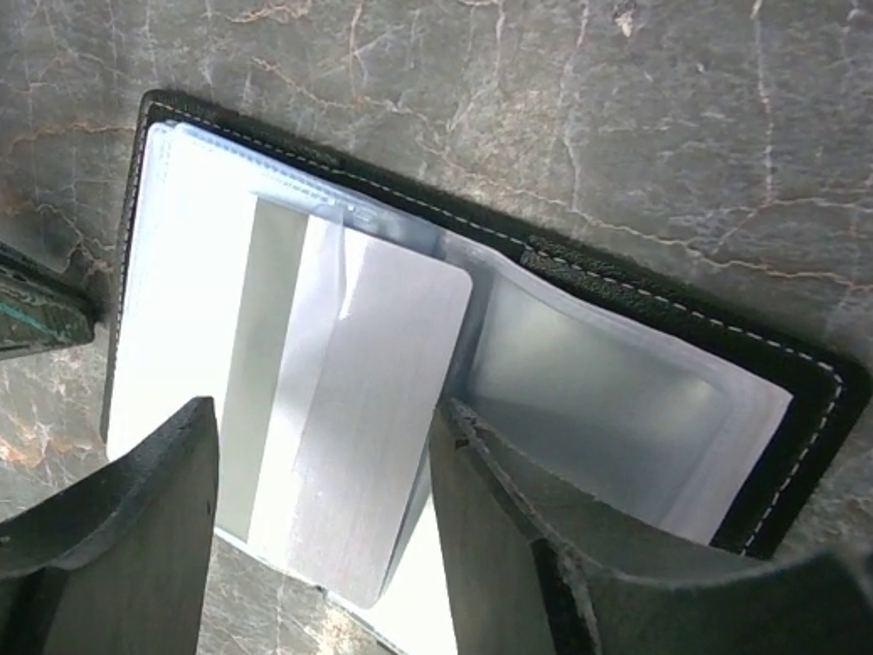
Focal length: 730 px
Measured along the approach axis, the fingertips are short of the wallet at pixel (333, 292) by 2 cm.
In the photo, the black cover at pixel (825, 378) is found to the right of the gripper.
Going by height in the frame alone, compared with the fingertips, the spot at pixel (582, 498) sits lower.
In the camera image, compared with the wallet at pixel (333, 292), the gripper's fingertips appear lower.
